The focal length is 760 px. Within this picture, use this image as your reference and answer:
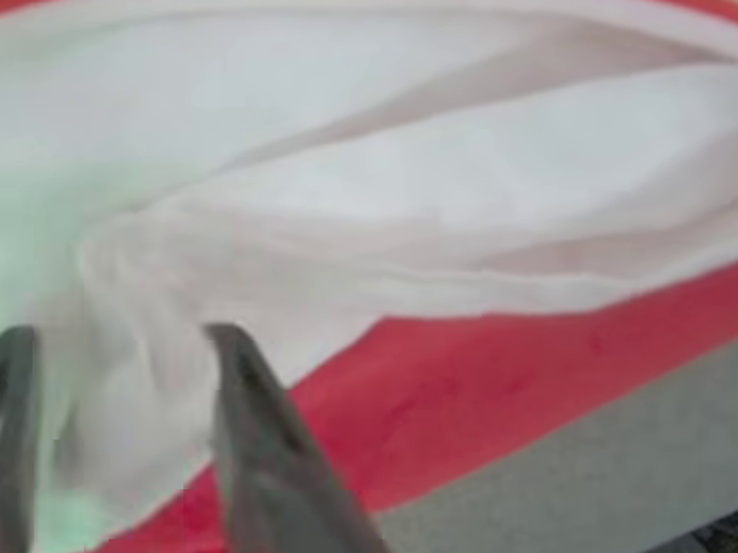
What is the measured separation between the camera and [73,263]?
10.2 centimetres

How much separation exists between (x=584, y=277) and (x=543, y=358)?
21 millimetres

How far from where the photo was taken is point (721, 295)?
6.64 inches

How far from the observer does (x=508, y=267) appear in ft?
0.434

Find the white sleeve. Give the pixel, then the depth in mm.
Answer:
[229,159], 108 mm

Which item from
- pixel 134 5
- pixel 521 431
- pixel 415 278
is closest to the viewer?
pixel 134 5

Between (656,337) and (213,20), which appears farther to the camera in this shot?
(656,337)

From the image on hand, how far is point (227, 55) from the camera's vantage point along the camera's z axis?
10.4 cm

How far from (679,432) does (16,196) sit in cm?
15.7

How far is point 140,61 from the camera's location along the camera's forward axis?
9.8 centimetres

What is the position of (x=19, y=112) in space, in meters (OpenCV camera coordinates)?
(-0.045, -0.022, 0.093)

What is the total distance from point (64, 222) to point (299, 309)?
0.124 feet

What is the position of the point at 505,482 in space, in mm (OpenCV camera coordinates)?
(27, 43, 180)

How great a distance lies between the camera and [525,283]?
0.136 metres

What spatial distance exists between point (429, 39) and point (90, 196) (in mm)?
55

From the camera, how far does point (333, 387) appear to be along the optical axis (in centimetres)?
13.7

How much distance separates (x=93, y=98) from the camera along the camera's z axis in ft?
0.317

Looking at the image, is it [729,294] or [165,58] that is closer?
[165,58]
